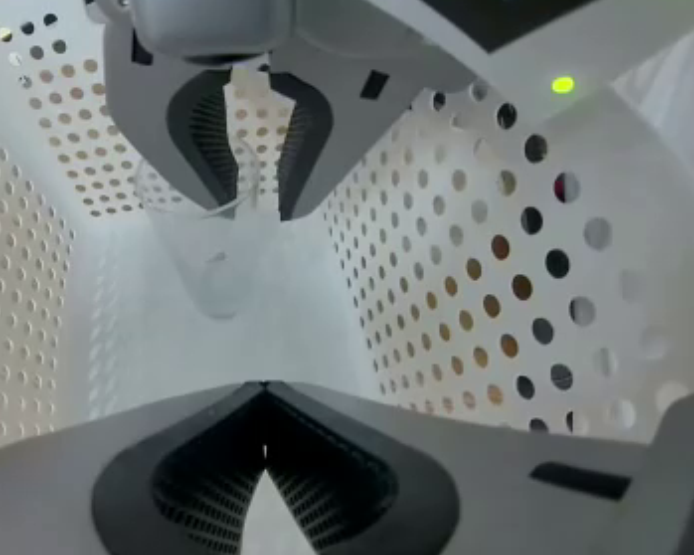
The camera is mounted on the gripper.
Query: Now determine: the spot at pixel (84, 311) or the spot at pixel (301, 50), which is farther from the camera? Format: JSON
Result: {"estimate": "spot at pixel (84, 311)"}
Query: the spot at pixel (412, 140) further than 30 cm from cam
Format: JSON
Result: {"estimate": false}
Query: Who is nearer to the camera, the spot at pixel (327, 245) or the spot at pixel (488, 148)? Format: JSON
Result: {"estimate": "spot at pixel (488, 148)"}
Query: What distance separates the spot at pixel (177, 98) from the camera, in centimetres? Format: JSON
Result: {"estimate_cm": 8.4}
Query: What depth does the camera see the spot at pixel (388, 34) at, in centimetres? Format: JSON
Result: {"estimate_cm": 7.4}
Query: How far is the spot at pixel (301, 50) located from the spot at pixel (412, 140), in centimetres? Format: JSON
Result: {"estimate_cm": 8.7}
